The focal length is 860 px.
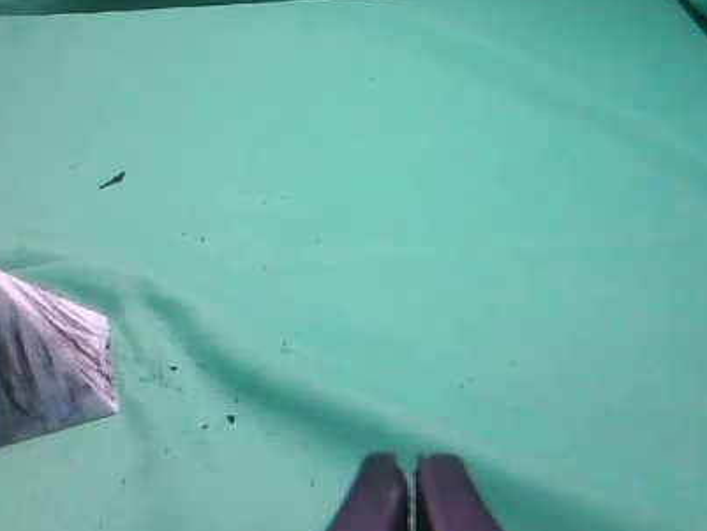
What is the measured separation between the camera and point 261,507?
28.6cm

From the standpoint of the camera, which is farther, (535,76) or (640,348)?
(535,76)

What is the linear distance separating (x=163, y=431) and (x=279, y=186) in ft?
0.560

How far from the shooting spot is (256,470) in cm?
29.8

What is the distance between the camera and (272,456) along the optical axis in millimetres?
303

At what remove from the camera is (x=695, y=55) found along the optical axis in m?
0.531

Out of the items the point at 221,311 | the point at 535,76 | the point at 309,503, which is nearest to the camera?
the point at 309,503

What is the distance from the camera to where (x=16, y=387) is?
323mm

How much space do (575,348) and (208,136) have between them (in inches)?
10.27

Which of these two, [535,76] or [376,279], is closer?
[376,279]

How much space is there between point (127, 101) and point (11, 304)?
9.98 inches

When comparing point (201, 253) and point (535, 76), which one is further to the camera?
point (535, 76)

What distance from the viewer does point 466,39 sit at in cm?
58.0

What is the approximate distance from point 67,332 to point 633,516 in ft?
0.703

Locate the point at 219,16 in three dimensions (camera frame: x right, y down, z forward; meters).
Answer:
(-0.099, -0.185, 0.653)

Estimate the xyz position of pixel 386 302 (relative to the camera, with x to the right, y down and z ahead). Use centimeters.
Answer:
(1.4, 1.6, 36.8)

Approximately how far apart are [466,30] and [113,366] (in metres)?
0.359

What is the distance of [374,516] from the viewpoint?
0.094 meters

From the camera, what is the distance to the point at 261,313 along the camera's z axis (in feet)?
1.209

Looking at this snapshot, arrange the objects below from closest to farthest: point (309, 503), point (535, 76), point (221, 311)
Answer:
1. point (309, 503)
2. point (221, 311)
3. point (535, 76)

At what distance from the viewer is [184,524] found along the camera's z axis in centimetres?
28.3

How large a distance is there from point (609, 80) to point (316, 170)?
19.5 cm

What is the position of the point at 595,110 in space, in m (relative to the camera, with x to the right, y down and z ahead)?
(0.139, -0.090, 0.491)
